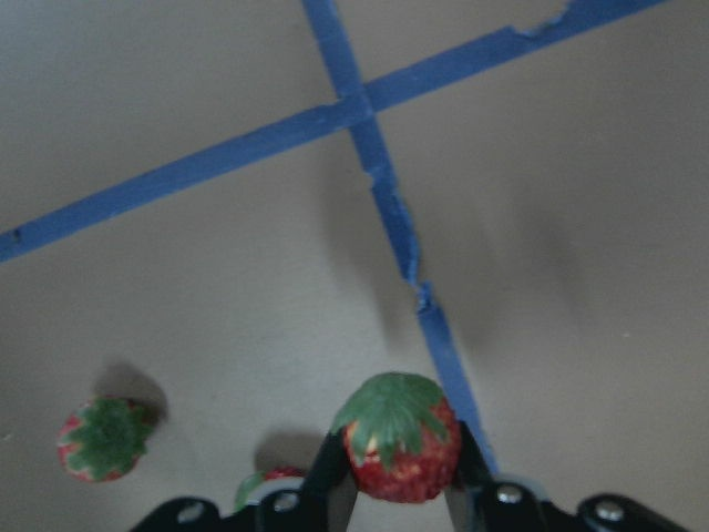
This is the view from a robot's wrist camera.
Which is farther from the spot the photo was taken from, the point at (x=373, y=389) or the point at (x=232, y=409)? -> point at (x=232, y=409)
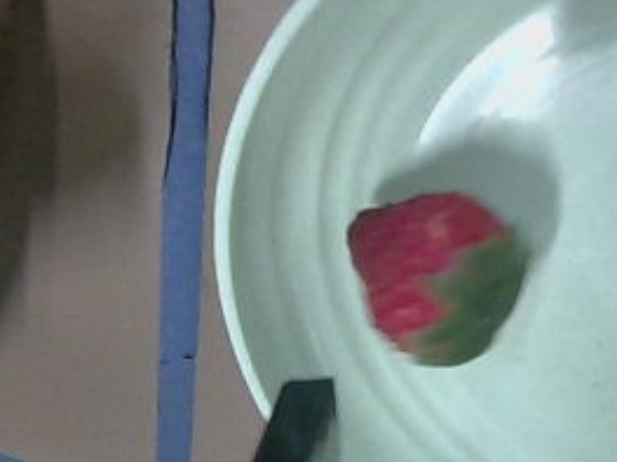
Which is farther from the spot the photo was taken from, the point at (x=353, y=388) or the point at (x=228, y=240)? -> point at (x=353, y=388)
